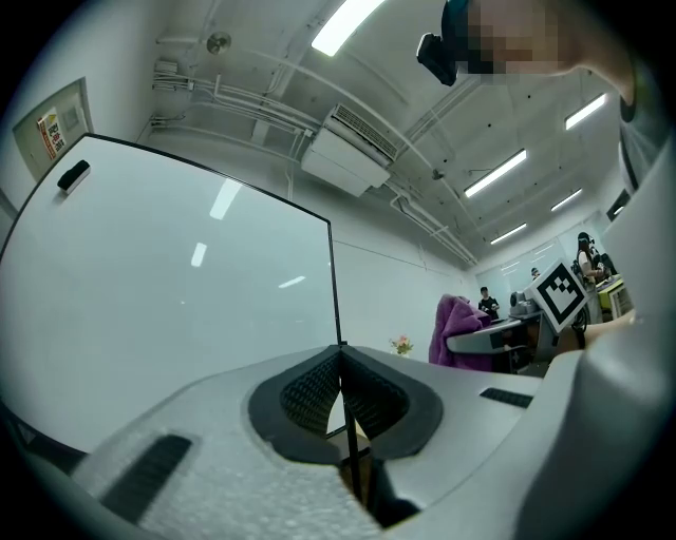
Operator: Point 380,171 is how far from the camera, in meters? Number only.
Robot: 1.69
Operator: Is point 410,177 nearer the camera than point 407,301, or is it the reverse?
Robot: point 407,301
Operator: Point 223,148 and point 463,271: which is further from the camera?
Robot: point 463,271
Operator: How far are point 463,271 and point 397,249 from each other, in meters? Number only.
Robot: 3.64
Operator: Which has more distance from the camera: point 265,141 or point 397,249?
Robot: point 397,249
